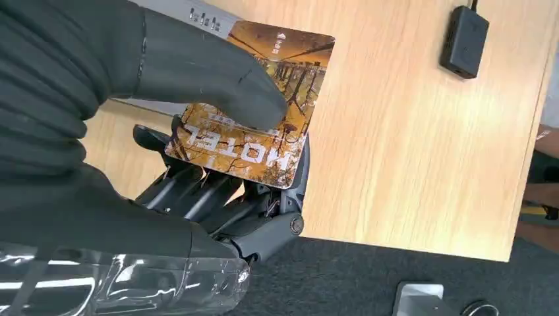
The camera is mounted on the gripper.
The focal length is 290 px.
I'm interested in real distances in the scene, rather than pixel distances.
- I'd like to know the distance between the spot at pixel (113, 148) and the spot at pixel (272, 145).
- approx. 14.6cm
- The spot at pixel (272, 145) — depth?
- approx. 11.7cm
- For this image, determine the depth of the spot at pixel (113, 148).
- approx. 20.4cm
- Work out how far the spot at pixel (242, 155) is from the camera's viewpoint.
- approx. 11.8cm
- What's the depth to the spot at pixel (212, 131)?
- approx. 12.2cm
